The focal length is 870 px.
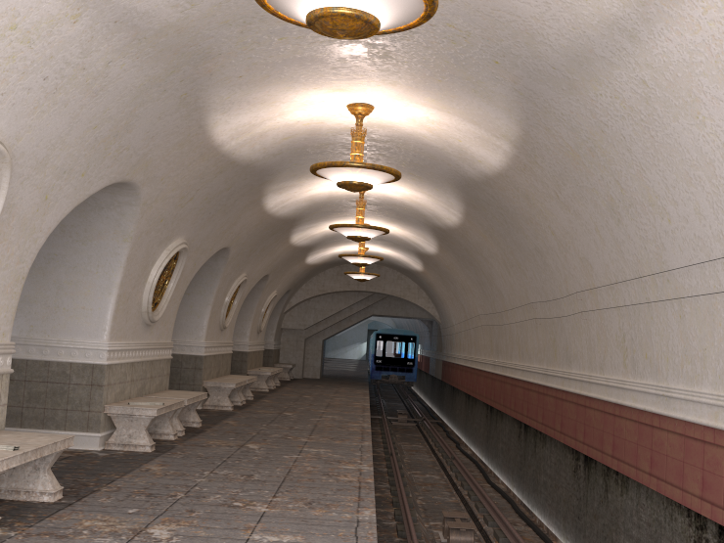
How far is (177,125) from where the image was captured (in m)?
8.39

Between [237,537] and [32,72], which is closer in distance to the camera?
[32,72]

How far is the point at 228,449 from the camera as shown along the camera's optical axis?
10.7 metres

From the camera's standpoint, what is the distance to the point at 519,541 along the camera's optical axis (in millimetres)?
10295

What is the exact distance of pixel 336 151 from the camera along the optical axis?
11.8 metres

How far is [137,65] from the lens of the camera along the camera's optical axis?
6.71 meters

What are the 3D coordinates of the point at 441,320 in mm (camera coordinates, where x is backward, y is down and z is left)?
(-28163, 1594, -2599)

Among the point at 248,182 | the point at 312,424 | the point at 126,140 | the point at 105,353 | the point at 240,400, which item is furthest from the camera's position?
the point at 240,400

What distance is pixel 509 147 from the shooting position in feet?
29.7

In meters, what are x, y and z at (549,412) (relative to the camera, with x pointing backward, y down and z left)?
(-12.07, 1.98, -2.63)

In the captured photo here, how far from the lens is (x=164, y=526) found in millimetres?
6320

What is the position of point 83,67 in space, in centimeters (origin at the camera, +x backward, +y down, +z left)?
(-618, -144, 195)

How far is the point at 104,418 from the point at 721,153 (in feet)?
24.4

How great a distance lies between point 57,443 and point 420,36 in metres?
4.37

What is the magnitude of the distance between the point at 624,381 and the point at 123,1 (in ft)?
19.0

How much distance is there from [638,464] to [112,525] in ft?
15.6

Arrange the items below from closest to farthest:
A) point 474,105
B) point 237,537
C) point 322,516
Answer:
point 237,537 < point 322,516 < point 474,105

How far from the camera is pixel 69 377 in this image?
32.9ft

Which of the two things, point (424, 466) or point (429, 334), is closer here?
point (424, 466)

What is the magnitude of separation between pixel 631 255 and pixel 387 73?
113 inches

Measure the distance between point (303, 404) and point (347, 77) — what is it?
36.5 feet

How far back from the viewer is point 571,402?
10.8 m

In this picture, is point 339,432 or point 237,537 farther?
point 339,432
